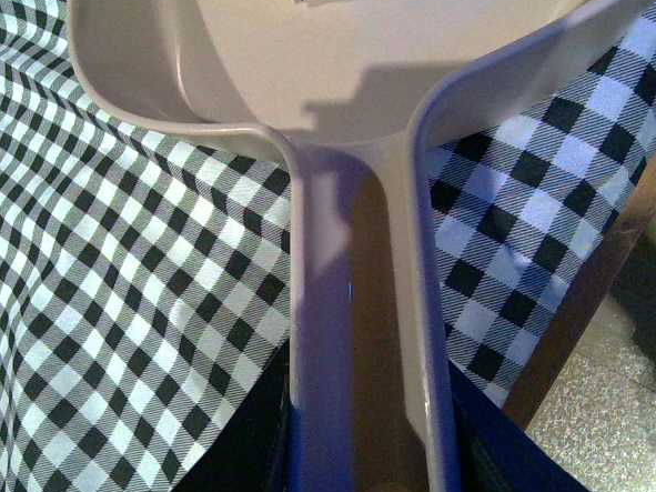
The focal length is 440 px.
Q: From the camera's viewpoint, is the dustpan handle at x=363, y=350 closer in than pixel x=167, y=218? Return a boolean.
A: True
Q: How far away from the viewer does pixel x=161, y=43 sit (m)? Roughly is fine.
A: 0.20 meters.
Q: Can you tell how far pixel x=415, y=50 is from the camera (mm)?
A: 172 millimeters.
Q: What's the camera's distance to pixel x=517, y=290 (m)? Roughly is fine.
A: 0.15 meters.
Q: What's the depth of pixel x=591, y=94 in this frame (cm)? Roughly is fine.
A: 14 centimeters.
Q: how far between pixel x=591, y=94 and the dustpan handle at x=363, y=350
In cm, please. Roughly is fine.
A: 12 centimeters.
